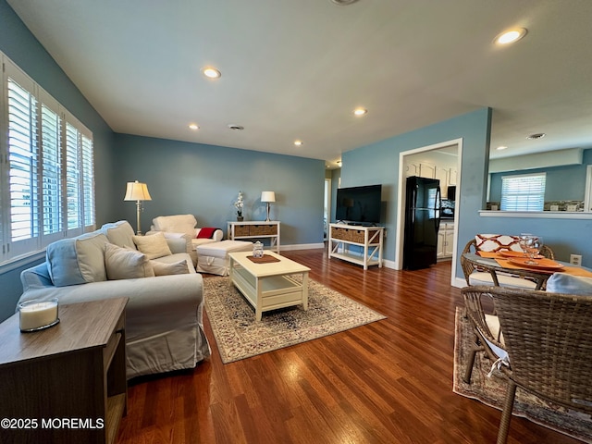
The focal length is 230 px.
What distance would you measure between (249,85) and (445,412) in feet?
10.4

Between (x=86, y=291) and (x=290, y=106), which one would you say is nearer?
(x=86, y=291)

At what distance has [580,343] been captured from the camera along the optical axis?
0.83m

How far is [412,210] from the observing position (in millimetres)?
4215

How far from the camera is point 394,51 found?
1954 mm

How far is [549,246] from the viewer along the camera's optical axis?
2.61 metres

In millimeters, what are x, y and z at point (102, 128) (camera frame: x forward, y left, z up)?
(3646, 3065, 1485)

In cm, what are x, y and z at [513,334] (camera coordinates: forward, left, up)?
(97, -91, -47)

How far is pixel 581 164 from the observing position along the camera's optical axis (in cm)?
524

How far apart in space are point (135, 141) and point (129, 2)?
363cm

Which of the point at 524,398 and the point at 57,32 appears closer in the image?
the point at 524,398

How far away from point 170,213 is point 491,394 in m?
5.35

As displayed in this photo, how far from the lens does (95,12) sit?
163 centimetres

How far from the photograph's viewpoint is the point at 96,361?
0.82 meters

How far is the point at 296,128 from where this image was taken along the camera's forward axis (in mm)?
3904

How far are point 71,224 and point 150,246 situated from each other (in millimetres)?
831

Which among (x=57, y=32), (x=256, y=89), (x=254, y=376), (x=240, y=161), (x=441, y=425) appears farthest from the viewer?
(x=240, y=161)

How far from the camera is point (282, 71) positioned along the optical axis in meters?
2.29

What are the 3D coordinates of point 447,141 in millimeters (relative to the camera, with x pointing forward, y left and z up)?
(3424, -2246, 1188)

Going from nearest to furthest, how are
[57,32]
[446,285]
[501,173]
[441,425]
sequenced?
[441,425] → [57,32] → [446,285] → [501,173]

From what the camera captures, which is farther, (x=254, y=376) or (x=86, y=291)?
(x=254, y=376)

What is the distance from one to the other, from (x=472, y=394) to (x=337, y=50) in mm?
2674

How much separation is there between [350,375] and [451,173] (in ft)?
17.7
